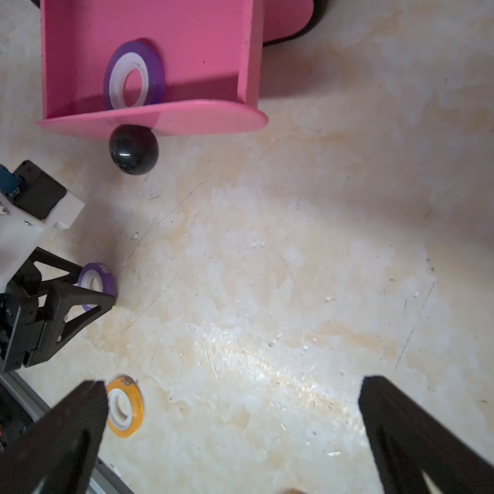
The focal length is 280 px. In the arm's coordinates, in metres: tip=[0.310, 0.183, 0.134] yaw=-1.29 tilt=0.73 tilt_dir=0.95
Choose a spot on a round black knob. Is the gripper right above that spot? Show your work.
Round black knob: pixel (132, 139)
Going straight down, the gripper lands at: (312, 331)
Gap right in the picture ≈ -0.086 m
Gap up in the picture ≈ 0.116 m
Picture right, in the arm's axes = (cos(yaw), sin(yaw)) = (cos(-1.29), sin(-1.29)) = (0.277, -0.961)
Picture up, in the arm's axes = (-sin(yaw), cos(yaw)) = (0.961, 0.277)
Move = gap right × picture right + gap up × picture up = -0.086 × (0.277, -0.961) + 0.116 × (0.961, 0.277) = (0.088, 0.115) m
Goal = tip + move = (0.310, 0.183) + (0.088, 0.115) = (0.398, 0.298) m
Length of the move = √(0.088² + 0.115²) = 0.145 m
Lined up (within 0.02 m)? 0.145 ≥ 0.02, so no
